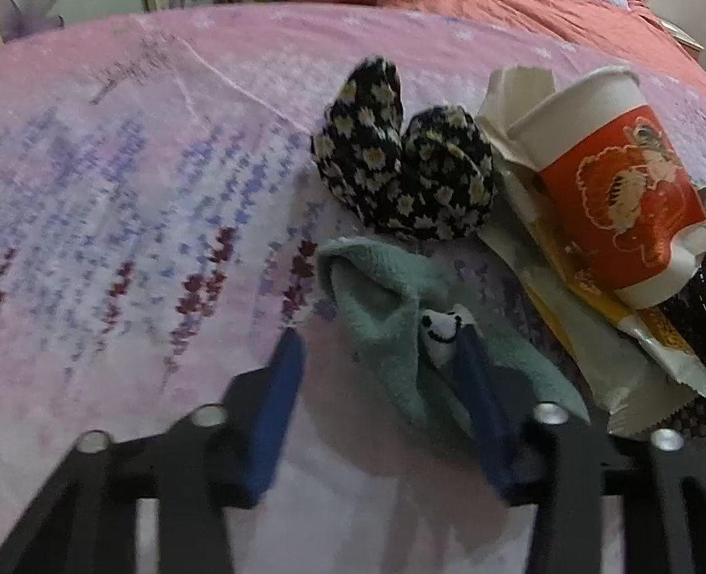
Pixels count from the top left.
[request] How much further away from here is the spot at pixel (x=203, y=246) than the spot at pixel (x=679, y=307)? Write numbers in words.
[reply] Five centimetres
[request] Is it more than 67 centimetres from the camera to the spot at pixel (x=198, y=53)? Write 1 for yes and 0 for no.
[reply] 0
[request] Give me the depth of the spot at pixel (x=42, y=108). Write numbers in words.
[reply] Twenty-five centimetres
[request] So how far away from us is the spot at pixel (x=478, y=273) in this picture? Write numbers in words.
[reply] Seventeen centimetres
